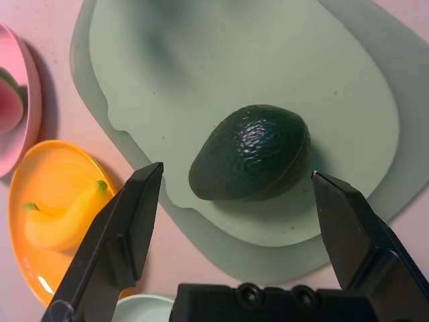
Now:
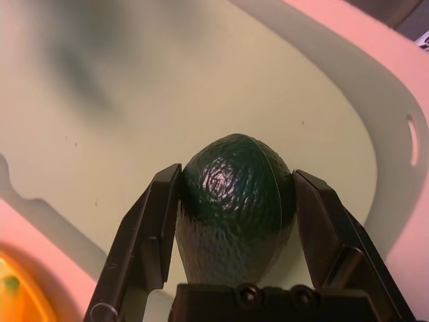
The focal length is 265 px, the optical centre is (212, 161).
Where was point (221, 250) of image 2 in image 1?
[237, 175]
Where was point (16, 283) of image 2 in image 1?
[105, 186]
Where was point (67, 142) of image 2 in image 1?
[148, 90]
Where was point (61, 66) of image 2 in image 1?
[150, 30]
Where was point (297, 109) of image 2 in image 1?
[332, 79]
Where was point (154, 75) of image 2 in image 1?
[218, 41]
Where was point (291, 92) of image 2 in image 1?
[329, 64]
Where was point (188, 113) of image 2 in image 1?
[239, 75]
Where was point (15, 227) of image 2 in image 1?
[107, 150]
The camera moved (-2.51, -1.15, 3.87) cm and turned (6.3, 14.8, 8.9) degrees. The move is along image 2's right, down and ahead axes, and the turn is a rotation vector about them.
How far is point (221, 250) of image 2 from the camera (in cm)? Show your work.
Match in image 1: (237, 175)
Lens distortion: small
Corrected for the turn = (237, 175) rotated by (-6.3, -14.8, -8.9) degrees = (172, 206)
Disparity in x = 172 - 221 = -49 px
Pixels from centre = 172 - 212 = -40 px
Depth = (focal length * move right - pixels from centre * move ahead) / disparity = (265 * (-2.51) - (-40) * 3.87) / (-49) = (-665.15 - (-154.8)) / (-49) = -510.35 / (-49) = 10.4 cm
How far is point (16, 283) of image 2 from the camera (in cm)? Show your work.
Match in image 1: (105, 186)
Lens distortion: small
Corrected for the turn = (105, 186) rotated by (-6.3, -14.8, -8.9) degrees = (19, 248)
Disparity in y = 248 - 283 = -35 px
Pixels from centre = 248 - 161 = 87 px
Depth = (focal length * move down - pixels from centre * move ahead) / disparity = (265 * (-1.15) - 87 * 3.87) / (-35) = (-304.75 - 336.69) / (-35) = -641.44 / (-35) = 18.3 cm
